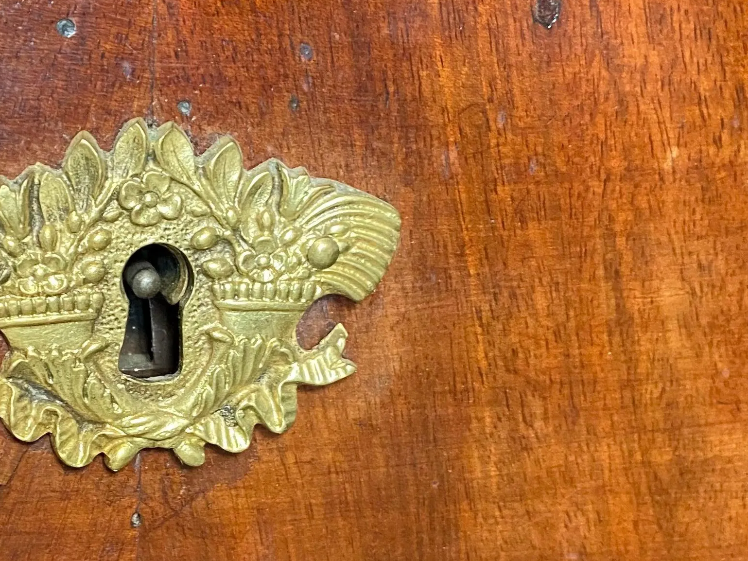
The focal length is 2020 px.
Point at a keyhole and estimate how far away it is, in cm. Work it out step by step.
Pixel: (154, 311)
Edges: (148, 377), (160, 244)
Size in the image = √((160 - 148)² + (377 - 244)²) = 134 px
Physical size ≈ 2.0 cm
Depth = focal length · physical size / size in the image = 2020 · 2.0 / 134 = 30.1 cm
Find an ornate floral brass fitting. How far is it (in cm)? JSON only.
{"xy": [148, 292], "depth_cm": 30.0}
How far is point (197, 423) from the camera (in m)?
0.301
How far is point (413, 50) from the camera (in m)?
0.299
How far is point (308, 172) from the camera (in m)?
0.298
